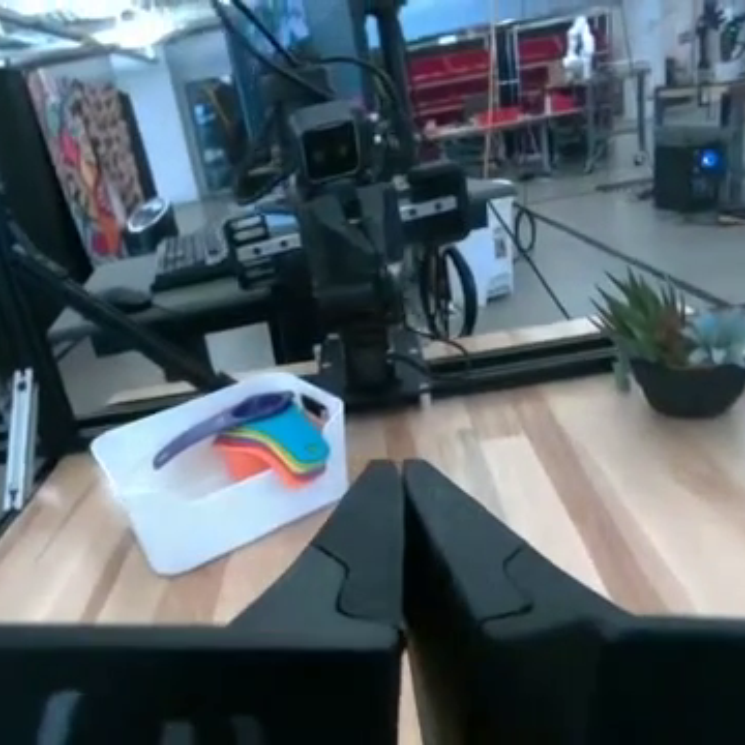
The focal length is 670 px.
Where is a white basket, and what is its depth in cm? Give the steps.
Pixel: (199, 516)
Edge pixels: (126, 511), (341, 413)
Apparent span = sqrt((341 - 126)^2 + (511 - 413)^2) = 236 px
Actual span ≈ 18.3 cm
Distance = focal length * actual span / apparent span = 670 * 18.3 / 236 = 52.0 cm
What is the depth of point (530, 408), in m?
0.68
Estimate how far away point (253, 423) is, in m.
0.57
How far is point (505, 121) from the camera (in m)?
4.94
